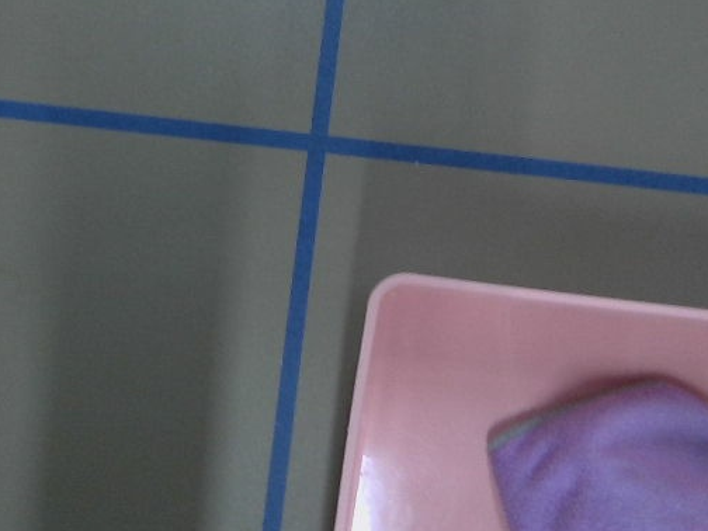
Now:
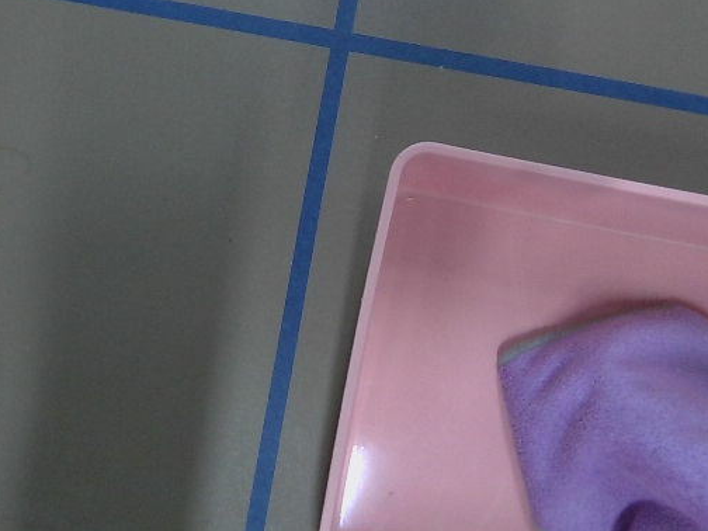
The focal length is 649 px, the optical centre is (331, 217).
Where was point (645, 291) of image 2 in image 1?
[627, 368]
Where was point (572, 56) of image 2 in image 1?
[543, 145]
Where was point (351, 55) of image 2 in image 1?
[329, 157]
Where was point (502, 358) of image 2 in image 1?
[491, 445]
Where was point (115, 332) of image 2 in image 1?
[115, 441]
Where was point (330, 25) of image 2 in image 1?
[307, 130]
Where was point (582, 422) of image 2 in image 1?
[571, 508]
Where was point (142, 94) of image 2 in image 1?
[128, 208]
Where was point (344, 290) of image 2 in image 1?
[335, 386]
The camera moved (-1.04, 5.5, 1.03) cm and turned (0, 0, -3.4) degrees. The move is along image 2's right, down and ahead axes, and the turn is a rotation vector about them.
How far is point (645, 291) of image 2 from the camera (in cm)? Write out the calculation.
In image 1: (627, 368)
Lens distortion: small
With the camera's turn undone = (627, 368) rotated by (0, 0, 3.4) degrees = (618, 385)
Parallax in y = 385 - 291 = 94 px
Pixels from centre = 385 - 217 = 168 px
Depth = (focal length * move down - pixels from centre * move ahead) / parallax = (649 * 5.5 - 168 * 1.03) / 94 = (3569.5 - 173.04) / 94 = 3396.46 / 94 = 36.1 cm
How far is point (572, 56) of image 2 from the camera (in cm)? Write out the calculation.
In image 1: (543, 145)
Lens distortion: small
With the camera's turn undone = (543, 145) rotated by (0, 0, 3.4) degrees = (547, 158)
Parallax in y = 158 - 56 = 102 px
Pixels from centre = 158 - 217 = -59 px
Depth = (focal length * move down - pixels from centre * move ahead) / parallax = (649 * 5.5 - (-59) * 1.03) / 102 = (3569.5 - (-60.77)) / 102 = 3630.27 / 102 = 35.6 cm
